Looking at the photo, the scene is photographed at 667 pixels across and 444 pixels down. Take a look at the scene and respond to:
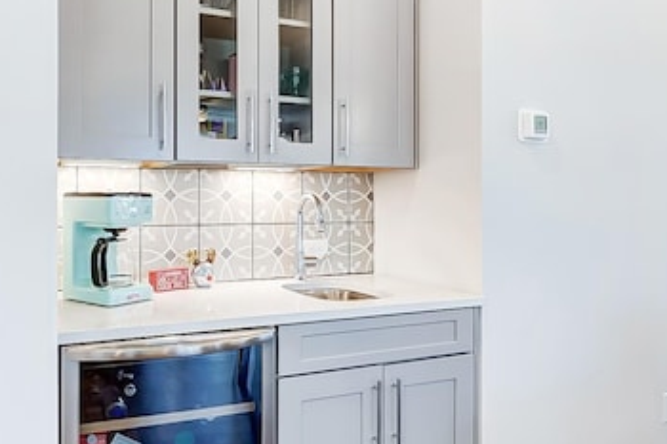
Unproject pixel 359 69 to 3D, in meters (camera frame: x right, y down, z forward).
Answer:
(0.09, -0.60, 2.29)

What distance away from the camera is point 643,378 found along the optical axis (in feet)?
8.72

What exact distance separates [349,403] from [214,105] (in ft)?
3.66

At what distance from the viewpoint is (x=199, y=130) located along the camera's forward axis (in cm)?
196

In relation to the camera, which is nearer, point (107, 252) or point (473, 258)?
point (107, 252)

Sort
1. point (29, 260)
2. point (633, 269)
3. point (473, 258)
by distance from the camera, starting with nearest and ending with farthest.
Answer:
point (29, 260) → point (473, 258) → point (633, 269)

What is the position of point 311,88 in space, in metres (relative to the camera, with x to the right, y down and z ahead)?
(-0.09, -0.51, 2.19)

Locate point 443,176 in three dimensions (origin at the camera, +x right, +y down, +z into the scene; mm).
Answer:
(408, -181, 2350)

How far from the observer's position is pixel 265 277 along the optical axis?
2470 millimetres

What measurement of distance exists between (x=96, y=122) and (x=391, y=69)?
1.20m

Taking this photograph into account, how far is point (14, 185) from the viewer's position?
1.22 metres

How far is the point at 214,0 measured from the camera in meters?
2.02

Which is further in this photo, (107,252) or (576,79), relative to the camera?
(576,79)

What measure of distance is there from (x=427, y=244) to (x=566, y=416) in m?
0.83

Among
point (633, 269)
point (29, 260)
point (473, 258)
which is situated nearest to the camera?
point (29, 260)

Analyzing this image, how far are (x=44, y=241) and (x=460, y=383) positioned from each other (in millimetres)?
1517

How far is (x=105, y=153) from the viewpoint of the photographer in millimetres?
1768

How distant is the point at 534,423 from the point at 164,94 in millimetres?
1825

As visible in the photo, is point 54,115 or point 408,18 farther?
point 408,18

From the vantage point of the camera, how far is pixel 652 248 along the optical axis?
2.67 m

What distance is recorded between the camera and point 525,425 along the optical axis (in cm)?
231

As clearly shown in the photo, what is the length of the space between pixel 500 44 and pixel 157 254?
150 centimetres

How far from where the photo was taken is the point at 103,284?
1776 millimetres
